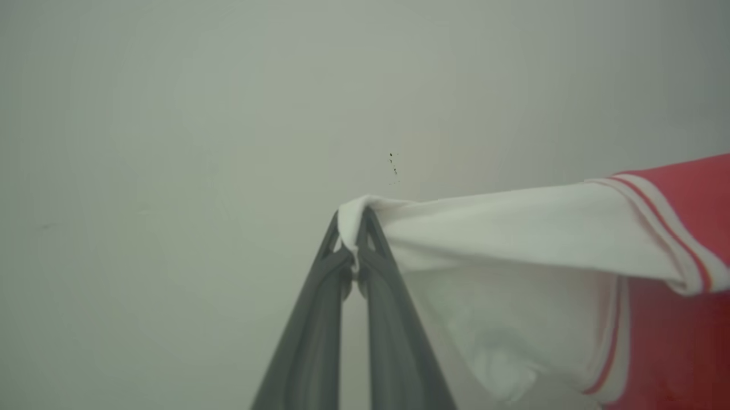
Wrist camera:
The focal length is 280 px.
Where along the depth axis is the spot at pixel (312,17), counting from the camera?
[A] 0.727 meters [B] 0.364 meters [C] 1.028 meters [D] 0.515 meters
[B]
